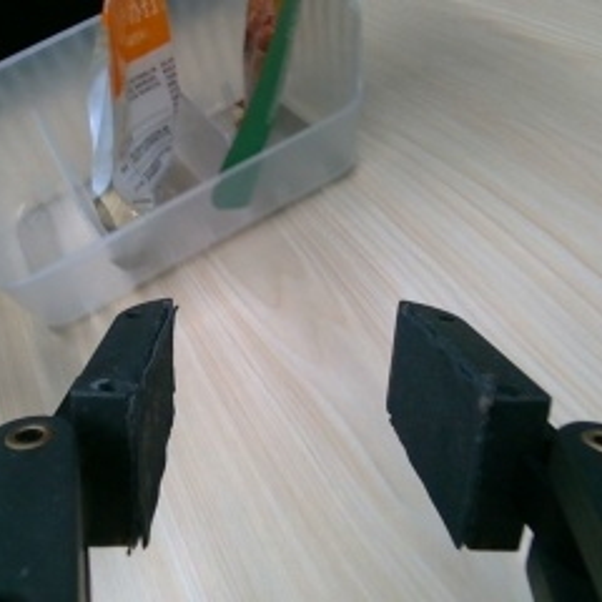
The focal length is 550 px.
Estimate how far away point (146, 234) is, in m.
0.282
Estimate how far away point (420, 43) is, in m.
0.399
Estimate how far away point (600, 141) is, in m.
0.298
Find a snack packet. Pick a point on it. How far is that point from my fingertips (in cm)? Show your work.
Where the fingertips would meet: pixel (273, 343), depth ≈ 11.2 cm
Snack packet: pixel (136, 81), depth ≈ 28.4 cm
Ahead = object depth - fingertip depth = 28.4 - 11.2 = 17.2 cm
Right of the fingertips ≈ -5.7 cm
Down from the fingertips ≈ -12.4 cm
Straight-line distance = √(ahead² + right² + down²) = √(17.2² + (-5.7)² + (-12.4)²) = 22.0 cm
